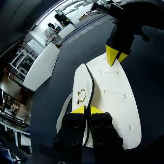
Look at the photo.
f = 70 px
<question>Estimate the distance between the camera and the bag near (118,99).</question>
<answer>It's 0.104 m away.</answer>
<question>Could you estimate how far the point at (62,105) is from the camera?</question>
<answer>It's 0.260 m away.</answer>
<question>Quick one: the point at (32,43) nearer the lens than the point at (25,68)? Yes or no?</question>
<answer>No</answer>
